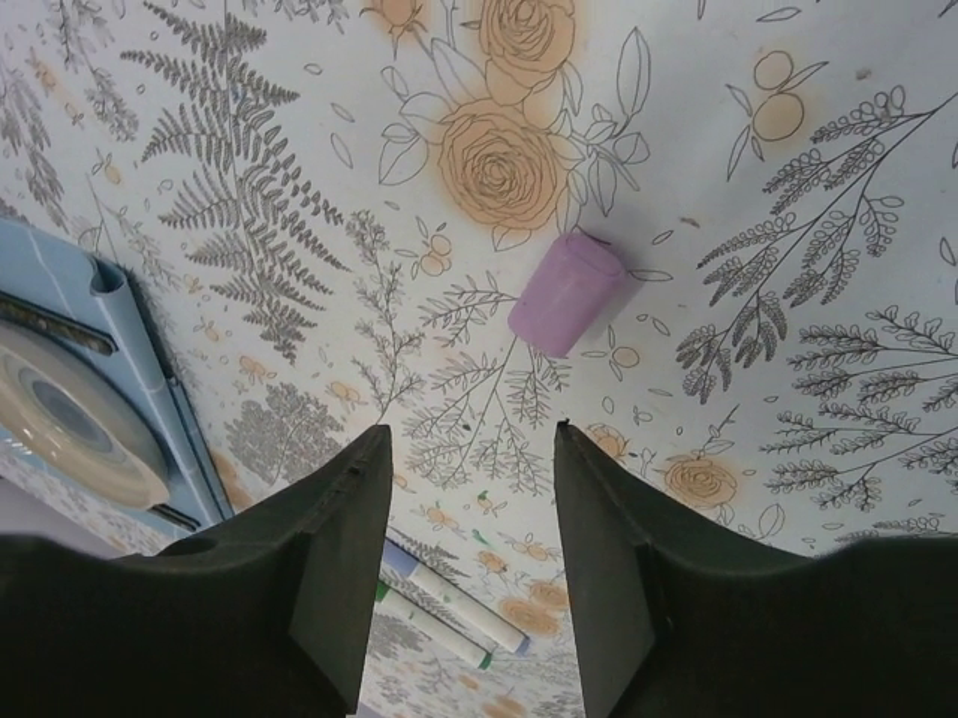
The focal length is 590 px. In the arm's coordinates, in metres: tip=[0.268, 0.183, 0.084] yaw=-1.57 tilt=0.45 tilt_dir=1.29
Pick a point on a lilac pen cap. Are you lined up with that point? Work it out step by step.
Lilac pen cap: pixel (565, 293)
Where the gripper would land: (553, 312)
Error right in the picture ≈ 0.003 m
Error up in the picture ≈ 0.009 m
Picture right, in the arm's axes = (cos(yaw), sin(yaw)) = (cos(-1.57), sin(-1.57)) = (0.001, -1.000)
Picture up, in the arm's axes = (-sin(yaw), cos(yaw)) = (1.000, 0.001)
Move = error right × picture right + error up × picture up = 0.003 × (0.001, -1.000) + 0.009 × (1.000, 0.001) = (0.009, -0.003) m
New position = tip + move = (0.268, 0.183) + (0.009, -0.003) = (0.277, 0.180) m
Distance to move = √(0.009² + (-0.003)²) = 0.009 m
Lined up (within 0.02 m)? 0.009 < 0.02, so yes
